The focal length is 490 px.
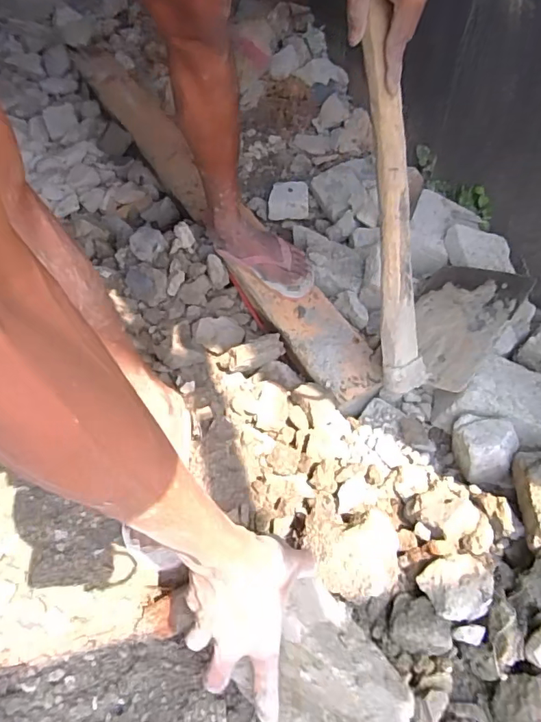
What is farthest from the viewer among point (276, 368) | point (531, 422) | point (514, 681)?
point (276, 368)

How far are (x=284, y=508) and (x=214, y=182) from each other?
0.549 metres

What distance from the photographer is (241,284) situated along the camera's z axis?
3.227ft

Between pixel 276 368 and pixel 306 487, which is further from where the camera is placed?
pixel 276 368

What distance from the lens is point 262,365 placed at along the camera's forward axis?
0.901 m

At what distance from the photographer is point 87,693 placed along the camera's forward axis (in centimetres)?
53.8

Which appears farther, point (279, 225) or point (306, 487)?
point (279, 225)

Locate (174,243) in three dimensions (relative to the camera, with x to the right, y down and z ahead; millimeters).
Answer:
(-200, -244, 1024)

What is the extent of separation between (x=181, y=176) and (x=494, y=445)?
0.942 m

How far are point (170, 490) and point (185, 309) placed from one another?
0.696 meters

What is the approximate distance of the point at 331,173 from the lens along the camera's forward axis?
1176mm

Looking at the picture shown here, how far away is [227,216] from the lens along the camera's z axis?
0.914 metres

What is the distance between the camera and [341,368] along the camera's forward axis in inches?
33.26

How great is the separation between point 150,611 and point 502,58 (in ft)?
3.375

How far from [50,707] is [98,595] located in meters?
0.118

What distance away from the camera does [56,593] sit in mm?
608

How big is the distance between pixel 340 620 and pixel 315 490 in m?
0.240

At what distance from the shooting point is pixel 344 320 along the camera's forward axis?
0.897 meters

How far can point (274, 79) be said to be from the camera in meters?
1.476

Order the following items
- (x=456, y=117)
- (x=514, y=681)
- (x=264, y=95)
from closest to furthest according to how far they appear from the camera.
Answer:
(x=514, y=681)
(x=456, y=117)
(x=264, y=95)

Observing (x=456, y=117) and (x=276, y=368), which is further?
(x=456, y=117)

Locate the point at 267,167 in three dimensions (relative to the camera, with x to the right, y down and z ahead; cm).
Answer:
(-0.8, -52.7, 134.0)

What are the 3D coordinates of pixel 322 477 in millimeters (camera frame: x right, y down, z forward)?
(72, 161, 678)
